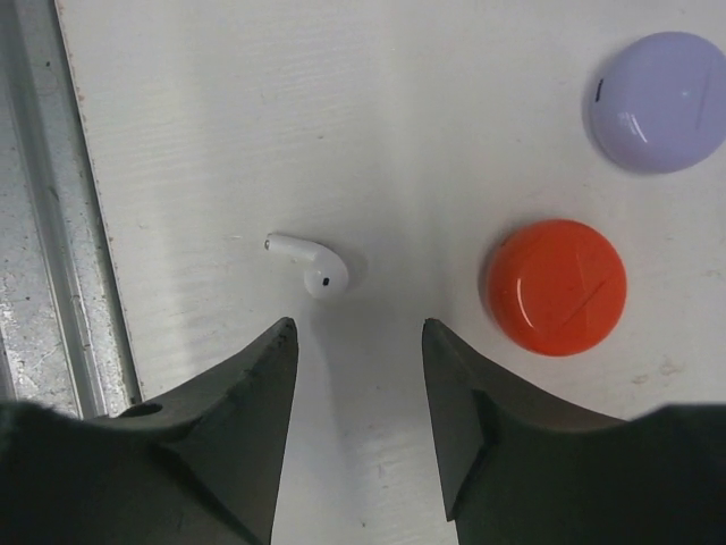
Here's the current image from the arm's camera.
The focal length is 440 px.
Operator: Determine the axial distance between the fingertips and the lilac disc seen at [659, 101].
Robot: about 6.2 centimetres
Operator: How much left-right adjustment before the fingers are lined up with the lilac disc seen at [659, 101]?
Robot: 10.3 centimetres right
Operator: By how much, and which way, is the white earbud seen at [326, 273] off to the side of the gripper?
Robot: 1.3 centimetres left
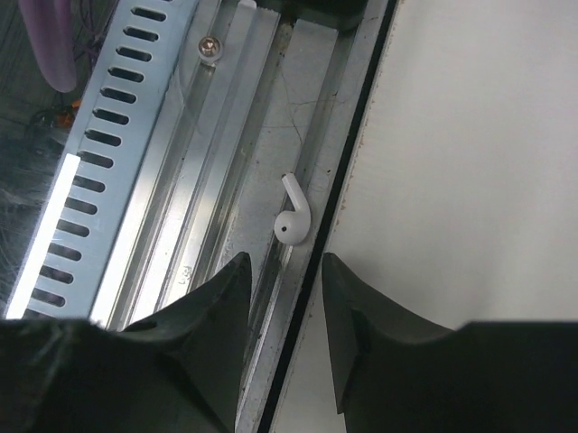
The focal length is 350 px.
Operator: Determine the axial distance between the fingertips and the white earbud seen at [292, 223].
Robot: about 1.7 centimetres
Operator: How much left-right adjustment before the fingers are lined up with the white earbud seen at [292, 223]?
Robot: 0.2 centimetres right
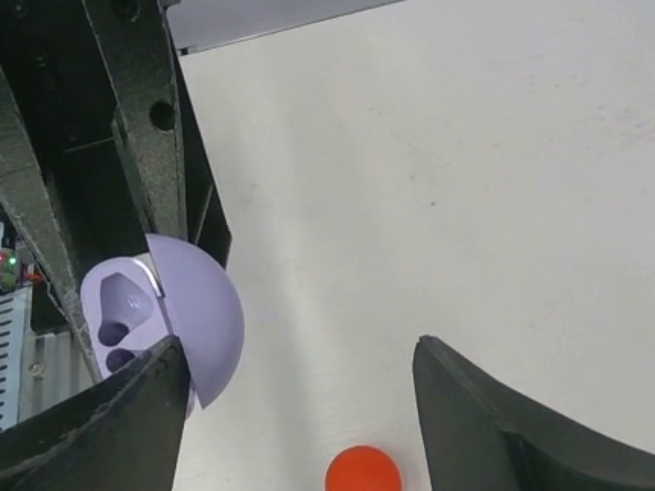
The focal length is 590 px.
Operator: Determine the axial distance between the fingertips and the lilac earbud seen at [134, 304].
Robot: about 1.4 centimetres
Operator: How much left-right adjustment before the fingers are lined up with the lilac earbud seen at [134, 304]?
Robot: 4.5 centimetres left
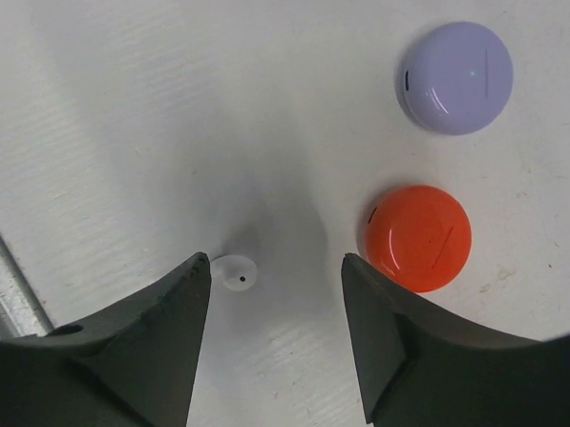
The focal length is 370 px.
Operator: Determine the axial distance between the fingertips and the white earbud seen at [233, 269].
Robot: about 0.7 centimetres
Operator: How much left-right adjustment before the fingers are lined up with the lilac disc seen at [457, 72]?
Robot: 7.8 centimetres right
